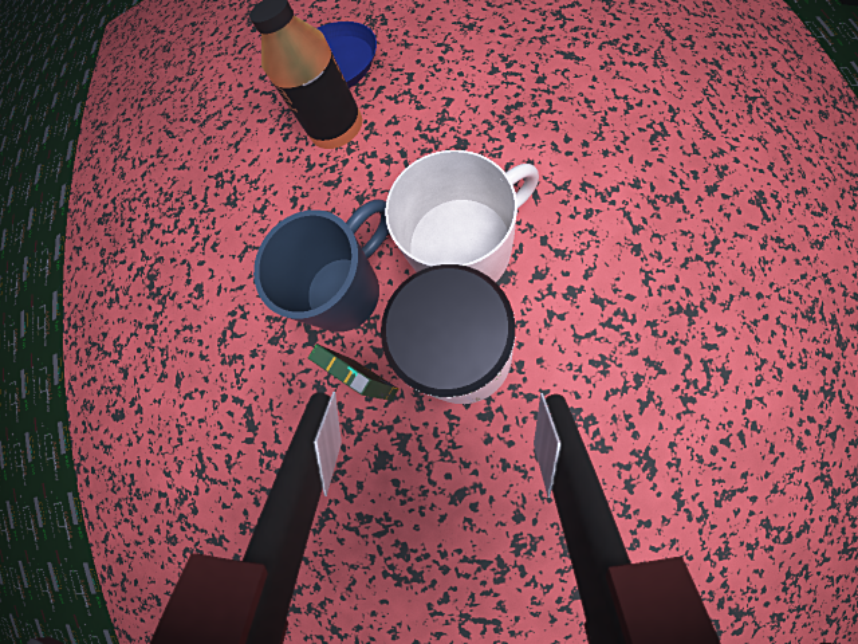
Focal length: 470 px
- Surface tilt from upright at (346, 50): 90 deg
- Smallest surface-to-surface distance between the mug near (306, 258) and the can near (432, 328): 37 mm
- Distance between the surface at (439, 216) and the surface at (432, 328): 153 mm
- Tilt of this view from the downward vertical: 15 deg
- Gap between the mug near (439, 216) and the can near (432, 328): 7 mm
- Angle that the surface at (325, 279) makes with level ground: 0 deg
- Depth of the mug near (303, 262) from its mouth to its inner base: 76 mm
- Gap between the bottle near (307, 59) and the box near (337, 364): 202 mm
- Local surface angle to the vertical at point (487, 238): 90 deg
